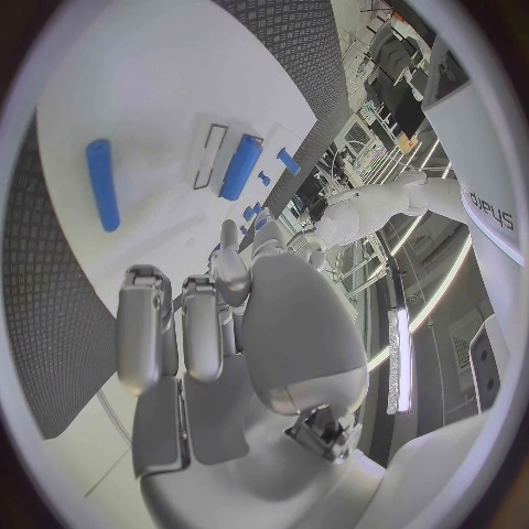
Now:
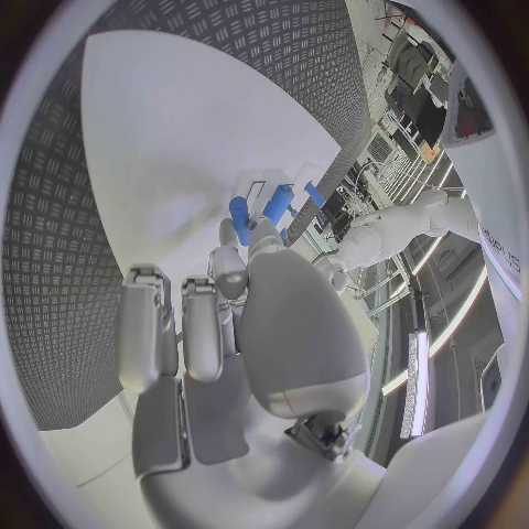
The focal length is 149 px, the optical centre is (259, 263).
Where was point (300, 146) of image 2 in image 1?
[271, 101]
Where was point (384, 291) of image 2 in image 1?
[361, 274]
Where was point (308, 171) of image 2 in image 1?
[280, 133]
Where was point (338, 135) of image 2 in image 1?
[315, 104]
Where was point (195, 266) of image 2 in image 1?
[154, 233]
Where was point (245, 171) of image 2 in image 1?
[206, 116]
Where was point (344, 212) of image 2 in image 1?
[321, 197]
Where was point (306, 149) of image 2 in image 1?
[278, 108]
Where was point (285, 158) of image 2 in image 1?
[254, 111]
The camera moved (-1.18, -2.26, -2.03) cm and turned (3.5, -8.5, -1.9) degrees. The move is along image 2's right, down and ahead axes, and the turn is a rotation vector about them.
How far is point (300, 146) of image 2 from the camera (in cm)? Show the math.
In image 1: (271, 101)
Lens distortion: too large to triangulate
Depth ≈ 15.2 cm
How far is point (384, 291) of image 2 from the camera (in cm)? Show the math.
In image 1: (361, 274)
Lens distortion: too large to triangulate
Depth ≈ 185.4 cm
